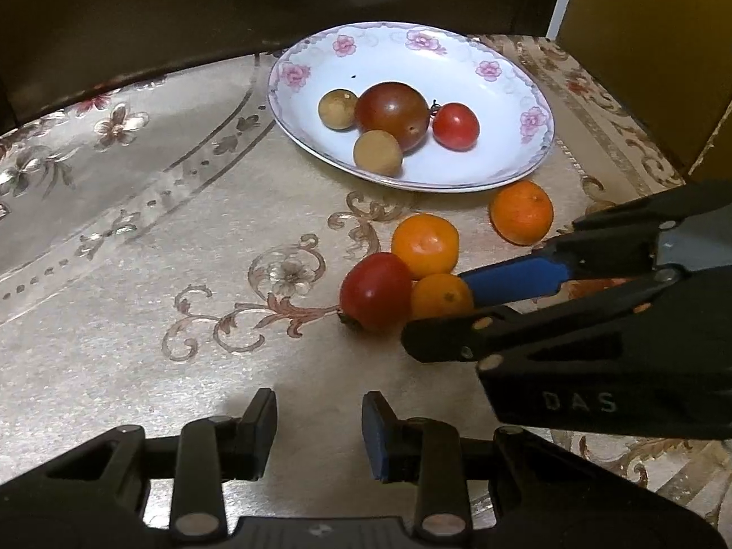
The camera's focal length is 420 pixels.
Is a finger opening of 43 millimetres wide enough for the small red tomato at 376,289? Answer in JSON. -> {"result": true}
On screen, must the small red tomato at 376,289 move down or up to reach the large dark tomato at 392,108? Answer in JSON. -> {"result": "up"}
Relative to the camera, is the white plate at 449,67 closer or farther than the orange at 423,240? Answer in JSON. -> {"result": "farther"}
Which way does the orange at 423,240 have to go in the picture to reach the large dark tomato at 392,108? Up or down? Answer in JSON. -> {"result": "up"}
Up or down in the image: which way must the orange at 423,240 move to reach the white plate at 449,67? Answer in JSON. -> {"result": "up"}
For the small red tomato at 376,289 to reach the white plate at 449,67, which depth direction relative to the camera is needed: farther or closer? Answer in JSON. -> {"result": "farther"}
